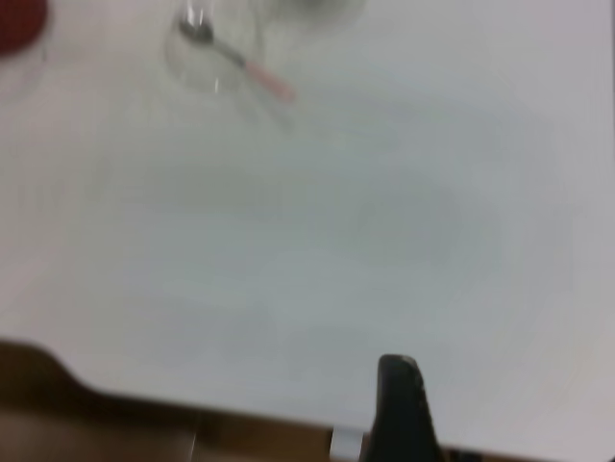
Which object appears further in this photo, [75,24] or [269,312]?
[75,24]

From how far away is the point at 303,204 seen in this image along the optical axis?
0.480m

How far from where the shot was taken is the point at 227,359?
0.437 m

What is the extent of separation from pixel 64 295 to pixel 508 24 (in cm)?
45.3

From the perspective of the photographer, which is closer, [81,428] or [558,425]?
[558,425]

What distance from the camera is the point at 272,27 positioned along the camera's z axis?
20.85 inches

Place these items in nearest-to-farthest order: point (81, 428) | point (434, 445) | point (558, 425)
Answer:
1. point (434, 445)
2. point (558, 425)
3. point (81, 428)

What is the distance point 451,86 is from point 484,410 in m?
0.276

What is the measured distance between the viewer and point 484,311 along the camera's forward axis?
46.1 cm

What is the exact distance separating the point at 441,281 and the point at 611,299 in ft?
0.448

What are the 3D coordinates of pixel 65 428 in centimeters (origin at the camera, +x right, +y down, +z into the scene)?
(-19.5, 15.8, 48.7)

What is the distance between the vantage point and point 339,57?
1.723 ft

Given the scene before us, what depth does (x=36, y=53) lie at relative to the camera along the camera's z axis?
50.6cm

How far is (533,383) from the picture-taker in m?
0.445

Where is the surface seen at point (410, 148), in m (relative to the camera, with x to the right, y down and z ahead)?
(0.093, -0.076, 0.502)

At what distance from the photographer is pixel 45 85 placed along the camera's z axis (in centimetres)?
49.8

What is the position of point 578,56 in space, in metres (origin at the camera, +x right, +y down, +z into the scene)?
(0.252, -0.165, 0.539)

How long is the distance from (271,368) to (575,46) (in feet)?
1.314

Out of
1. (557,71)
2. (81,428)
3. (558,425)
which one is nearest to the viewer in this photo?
(558,425)

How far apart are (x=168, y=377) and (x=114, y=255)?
0.104 m

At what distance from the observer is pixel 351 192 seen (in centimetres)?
48.6

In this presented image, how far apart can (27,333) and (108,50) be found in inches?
9.75

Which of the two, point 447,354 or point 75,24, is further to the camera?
point 75,24
